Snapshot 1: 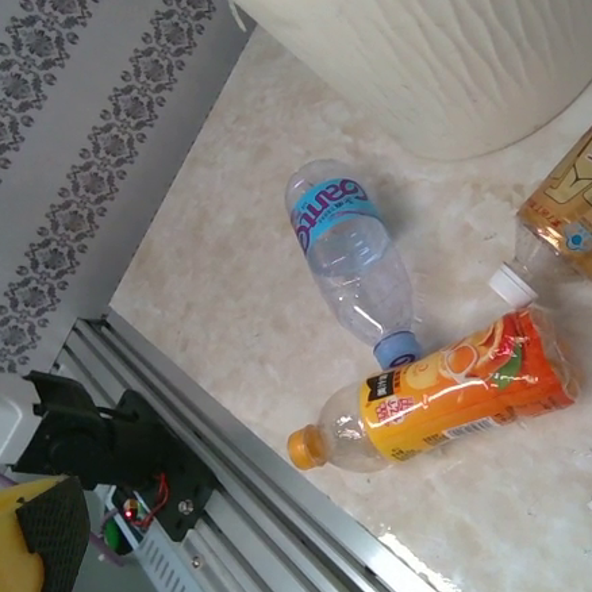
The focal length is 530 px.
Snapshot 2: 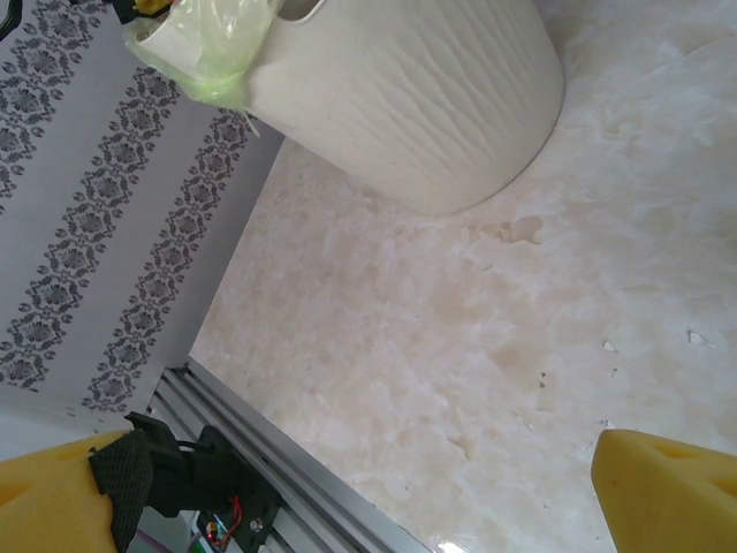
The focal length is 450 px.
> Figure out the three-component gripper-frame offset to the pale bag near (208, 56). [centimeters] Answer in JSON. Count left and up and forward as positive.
{"left_cm": 9.8, "up_cm": 7.6, "forward_cm": 23.8}
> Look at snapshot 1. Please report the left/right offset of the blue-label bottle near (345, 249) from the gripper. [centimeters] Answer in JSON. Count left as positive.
{"left_cm": -0.6}
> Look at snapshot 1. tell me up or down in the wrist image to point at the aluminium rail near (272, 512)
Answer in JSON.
{"answer": "down"}
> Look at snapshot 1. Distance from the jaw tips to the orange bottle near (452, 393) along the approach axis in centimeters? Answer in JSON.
{"answer_cm": 19.2}
